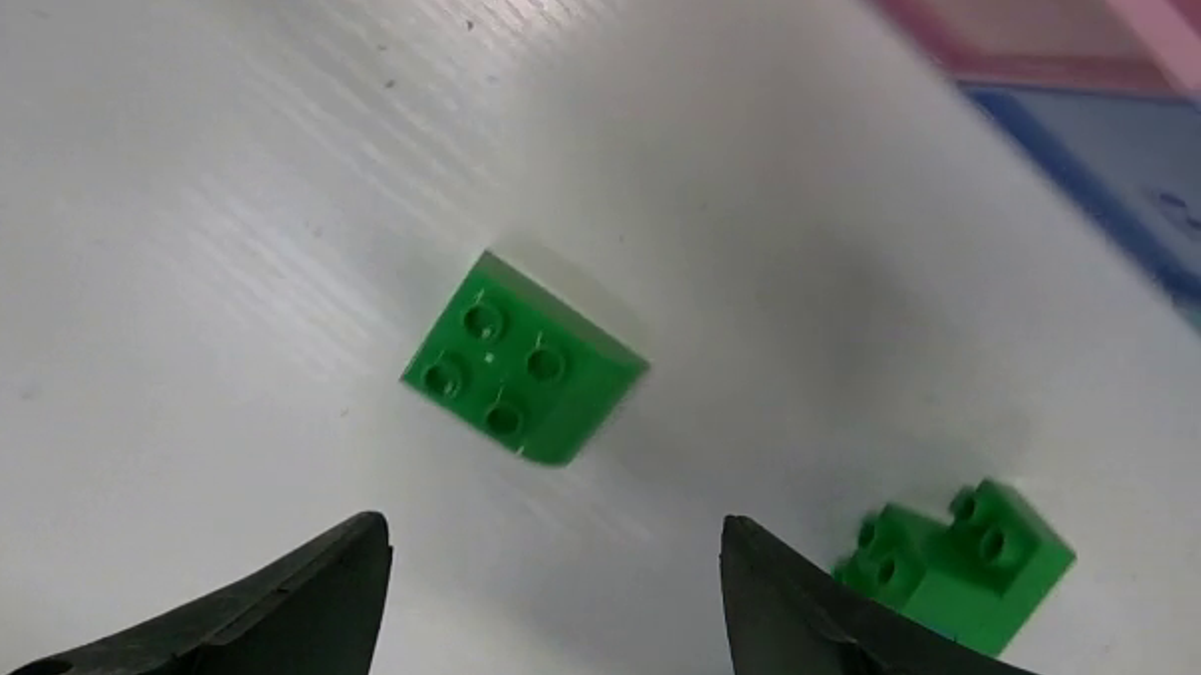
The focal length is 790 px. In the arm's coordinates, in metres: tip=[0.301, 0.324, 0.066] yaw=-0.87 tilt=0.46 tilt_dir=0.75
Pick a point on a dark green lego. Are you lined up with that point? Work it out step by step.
Dark green lego: at (968, 578)
Where the gripper would land: (561, 452)
Error right in the image ≈ 0.095 m
Error up in the image ≈ -0.025 m
Image right, in the arm's axes = (cos(yaw), sin(yaw)) = (cos(-0.87), sin(-0.87)) = (0.645, -0.764)
Image up, in the arm's axes = (-sin(yaw), cos(yaw)) = (0.764, 0.645)
Move = error right * image right + error up * image up = 0.095 * (0.645, -0.764) + (-0.025) * (0.764, 0.645) = (0.042, -0.089) m
Target = tip + move = (0.301, 0.324) + (0.042, -0.089) = (0.343, 0.235) m
Distance to move = sqrt(0.042^2 + (-0.089)^2) = 0.098 m
Lined up (within 0.02 m)? 0.098 >= 0.02, so no
